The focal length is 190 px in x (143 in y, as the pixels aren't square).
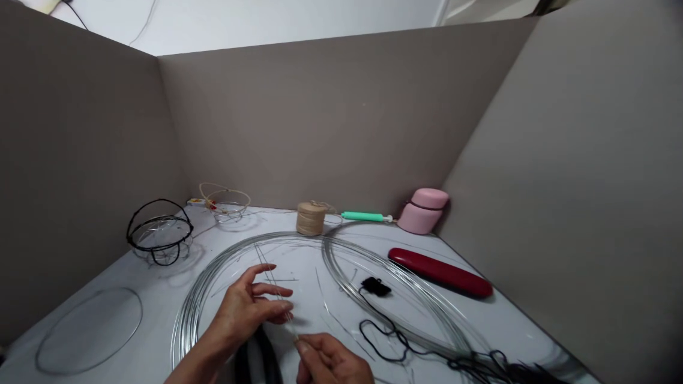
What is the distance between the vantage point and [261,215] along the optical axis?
0.615 meters

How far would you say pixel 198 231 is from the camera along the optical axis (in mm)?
460

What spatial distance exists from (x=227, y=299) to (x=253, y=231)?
301mm

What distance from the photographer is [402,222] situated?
2.355 ft

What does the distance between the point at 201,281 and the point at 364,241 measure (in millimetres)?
429

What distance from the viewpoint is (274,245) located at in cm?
49.0

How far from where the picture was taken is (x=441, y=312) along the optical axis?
1.512 feet

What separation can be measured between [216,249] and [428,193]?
0.591 metres

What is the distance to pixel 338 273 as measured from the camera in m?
0.465

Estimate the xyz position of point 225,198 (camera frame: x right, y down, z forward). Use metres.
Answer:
(-0.447, 0.044, 0.683)

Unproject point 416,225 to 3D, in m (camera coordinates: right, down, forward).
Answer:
(0.190, 0.125, 0.709)

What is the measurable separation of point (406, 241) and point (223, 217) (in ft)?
1.755

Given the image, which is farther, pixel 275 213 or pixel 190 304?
pixel 275 213

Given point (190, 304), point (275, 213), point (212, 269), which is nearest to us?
point (190, 304)

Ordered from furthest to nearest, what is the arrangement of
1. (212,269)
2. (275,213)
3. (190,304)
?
(275,213) > (212,269) > (190,304)

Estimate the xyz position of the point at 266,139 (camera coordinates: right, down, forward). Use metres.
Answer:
(-0.345, -0.347, 0.877)

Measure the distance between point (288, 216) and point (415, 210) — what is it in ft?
1.173

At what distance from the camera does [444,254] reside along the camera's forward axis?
2.118 feet

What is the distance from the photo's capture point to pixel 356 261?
51.7cm

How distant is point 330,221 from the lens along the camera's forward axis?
65.5 cm

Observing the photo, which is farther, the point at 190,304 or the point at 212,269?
the point at 212,269

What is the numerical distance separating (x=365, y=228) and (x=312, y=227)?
19.3cm

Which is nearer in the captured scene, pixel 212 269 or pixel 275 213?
pixel 212 269
